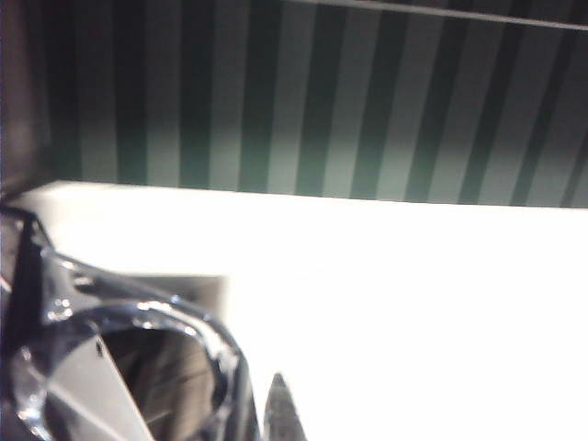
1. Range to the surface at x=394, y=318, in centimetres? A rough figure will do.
Roughly 42 centimetres
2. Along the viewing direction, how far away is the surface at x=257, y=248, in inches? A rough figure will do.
Roughly 22 inches
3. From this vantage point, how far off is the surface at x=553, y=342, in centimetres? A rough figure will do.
Roughly 40 centimetres
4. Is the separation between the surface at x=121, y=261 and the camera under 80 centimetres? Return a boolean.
True
